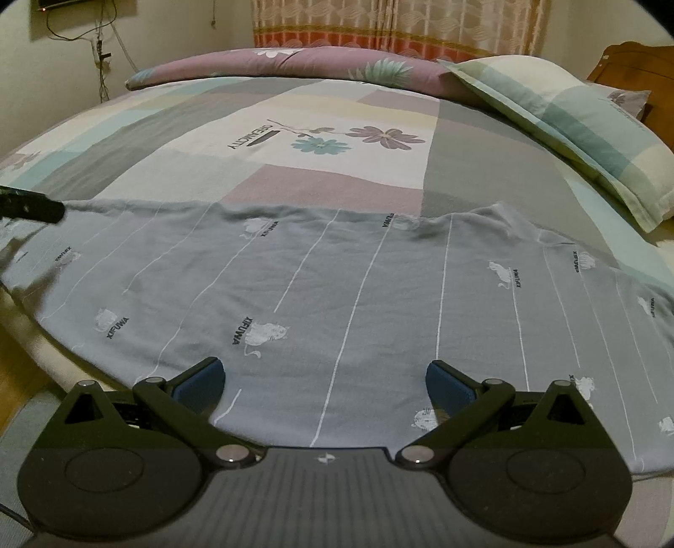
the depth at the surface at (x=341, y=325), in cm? 16.4 centimeters
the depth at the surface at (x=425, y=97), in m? 0.696 meters
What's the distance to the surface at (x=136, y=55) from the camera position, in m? 1.295 meters
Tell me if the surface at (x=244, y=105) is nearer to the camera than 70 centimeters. yes
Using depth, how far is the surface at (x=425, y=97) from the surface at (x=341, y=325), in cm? 79.7 centimeters
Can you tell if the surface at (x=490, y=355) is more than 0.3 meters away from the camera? no
